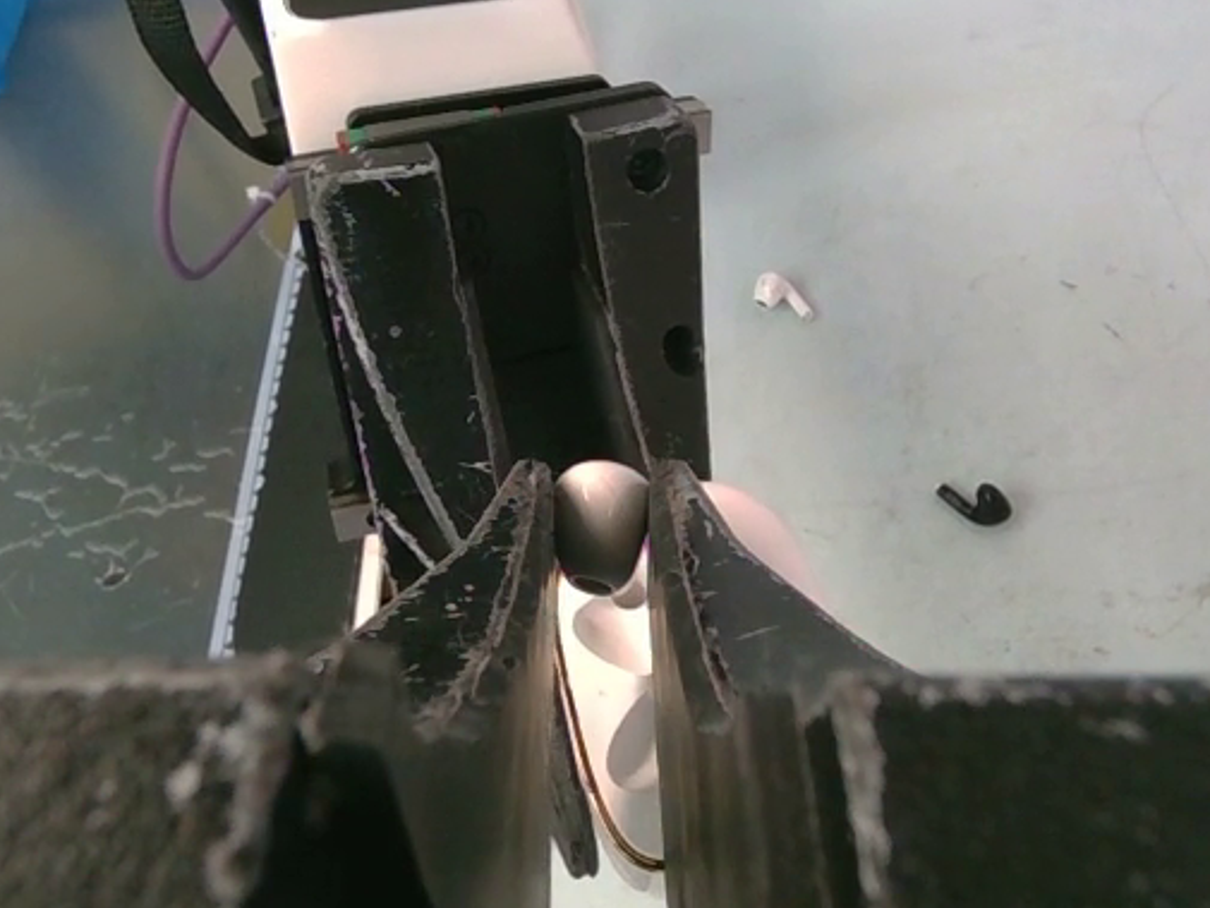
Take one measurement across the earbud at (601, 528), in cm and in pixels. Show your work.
Physical size ≈ 1.8 cm
Edges: (601, 461), (601, 592)
Apparent size = 592 − 461 = 131 px
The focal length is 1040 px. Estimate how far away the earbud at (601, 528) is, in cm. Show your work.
Depth = focal length × physical size ÷ apparent size = 1040 × 1.8 ÷ 131 = 14.3 cm
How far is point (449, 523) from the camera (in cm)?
17.4
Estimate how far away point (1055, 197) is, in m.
0.515
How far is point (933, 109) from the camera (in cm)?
56.1
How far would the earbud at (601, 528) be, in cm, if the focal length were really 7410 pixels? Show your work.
Depth = focal length × physical size ÷ apparent size = 7410 × 1.8 ÷ 131 = 101.8 cm
